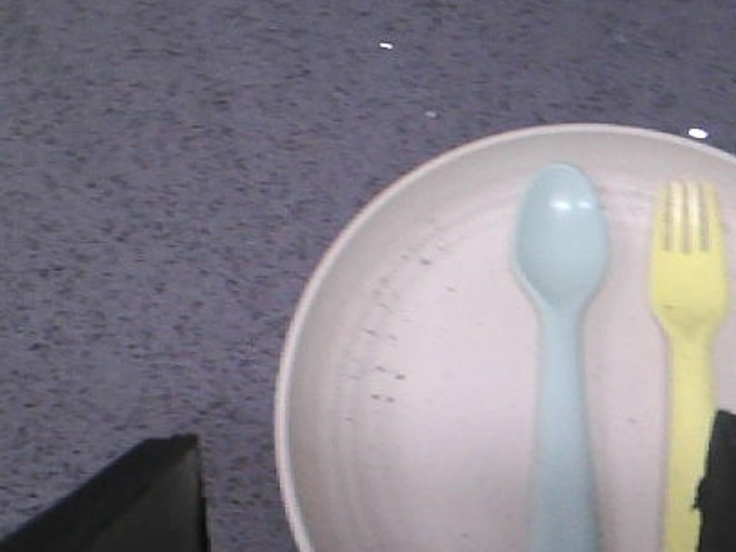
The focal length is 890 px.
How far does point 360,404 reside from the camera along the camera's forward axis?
29.4 cm

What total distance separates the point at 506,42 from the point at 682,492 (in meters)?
0.191

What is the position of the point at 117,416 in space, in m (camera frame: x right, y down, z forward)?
(-0.082, 0.046, 0.303)

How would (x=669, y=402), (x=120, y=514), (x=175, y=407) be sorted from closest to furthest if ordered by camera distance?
(x=120, y=514) < (x=669, y=402) < (x=175, y=407)

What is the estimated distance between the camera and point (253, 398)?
30.2cm

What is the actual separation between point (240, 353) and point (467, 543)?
0.328ft

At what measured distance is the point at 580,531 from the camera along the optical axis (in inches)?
10.48

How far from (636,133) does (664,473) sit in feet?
0.374

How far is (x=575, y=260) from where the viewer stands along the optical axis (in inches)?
11.70

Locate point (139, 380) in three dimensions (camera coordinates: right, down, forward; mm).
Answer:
(-76, 35, 308)

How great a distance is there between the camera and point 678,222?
299mm

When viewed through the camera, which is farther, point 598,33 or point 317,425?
point 598,33

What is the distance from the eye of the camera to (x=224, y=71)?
364 mm

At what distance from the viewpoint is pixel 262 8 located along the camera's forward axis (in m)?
0.377

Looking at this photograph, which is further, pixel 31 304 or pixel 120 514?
pixel 31 304

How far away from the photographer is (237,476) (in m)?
0.290

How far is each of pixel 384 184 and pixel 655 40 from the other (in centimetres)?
12.6
